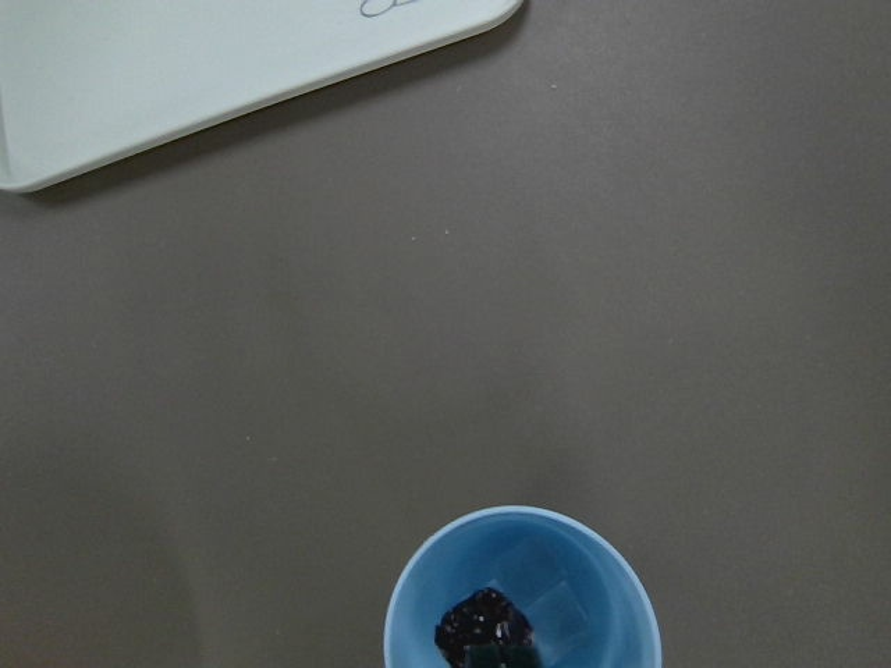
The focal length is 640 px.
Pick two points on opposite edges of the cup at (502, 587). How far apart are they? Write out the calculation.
True span: about 7.0 cm
Endpoints: (396, 587), (642, 587)
Apparent span = 642 - 396 = 246 px
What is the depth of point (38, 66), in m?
0.35
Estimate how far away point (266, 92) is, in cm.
32.1
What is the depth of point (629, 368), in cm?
27.6
